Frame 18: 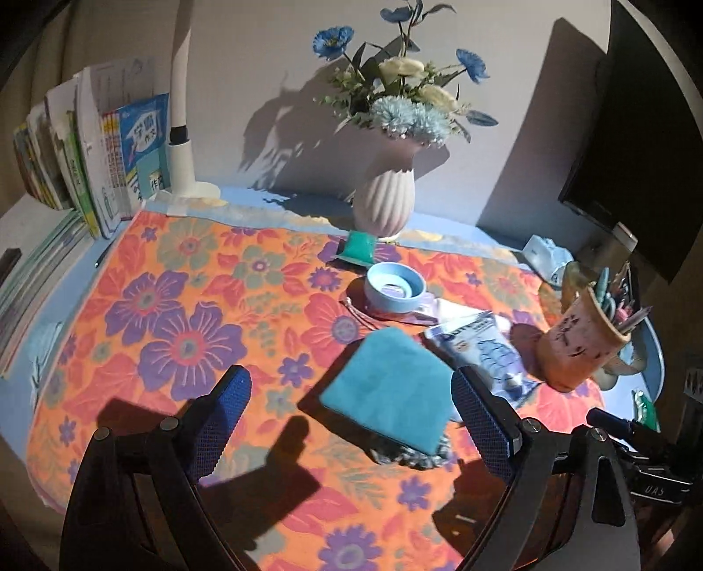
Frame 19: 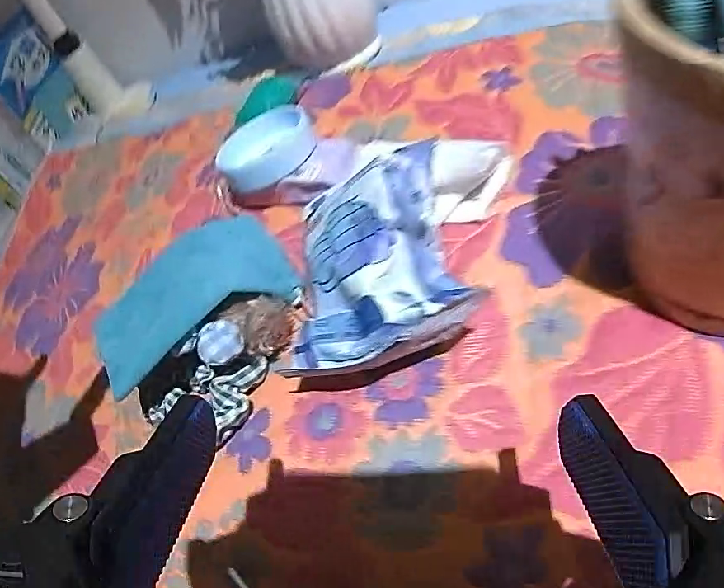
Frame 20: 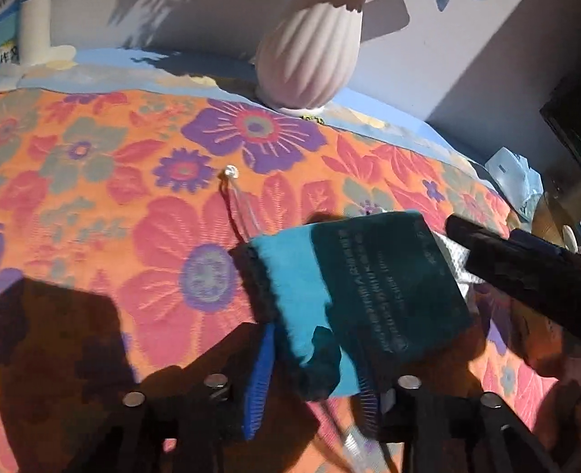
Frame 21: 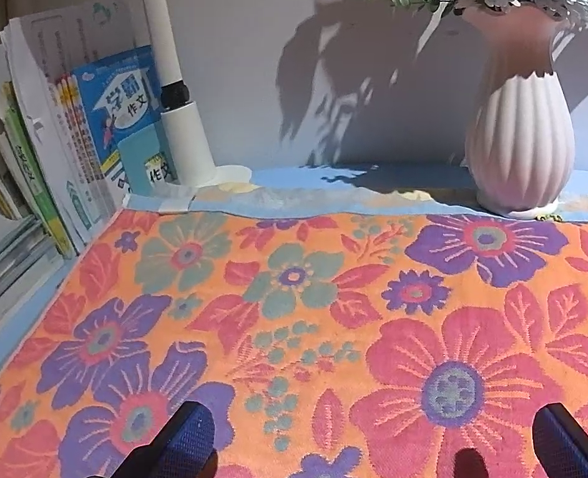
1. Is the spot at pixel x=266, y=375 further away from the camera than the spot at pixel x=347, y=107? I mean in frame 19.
no
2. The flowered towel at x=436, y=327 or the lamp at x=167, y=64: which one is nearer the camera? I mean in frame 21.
the flowered towel
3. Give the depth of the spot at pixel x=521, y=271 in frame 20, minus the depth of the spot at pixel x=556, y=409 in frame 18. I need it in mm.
-156 mm
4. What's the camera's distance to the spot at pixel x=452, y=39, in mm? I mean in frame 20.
273 mm
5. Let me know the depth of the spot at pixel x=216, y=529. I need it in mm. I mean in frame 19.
211 mm
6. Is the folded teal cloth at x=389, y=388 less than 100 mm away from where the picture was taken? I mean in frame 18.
no
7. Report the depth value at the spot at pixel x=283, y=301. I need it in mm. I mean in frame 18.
295 mm
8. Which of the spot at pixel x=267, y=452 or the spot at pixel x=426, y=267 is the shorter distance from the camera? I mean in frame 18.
the spot at pixel x=267, y=452
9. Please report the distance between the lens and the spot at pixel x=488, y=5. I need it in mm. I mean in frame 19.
401 mm
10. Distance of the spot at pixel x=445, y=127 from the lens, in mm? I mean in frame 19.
309 mm
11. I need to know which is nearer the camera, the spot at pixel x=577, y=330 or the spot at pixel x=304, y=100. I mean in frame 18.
the spot at pixel x=577, y=330
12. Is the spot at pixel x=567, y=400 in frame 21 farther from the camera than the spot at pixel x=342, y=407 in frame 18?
no
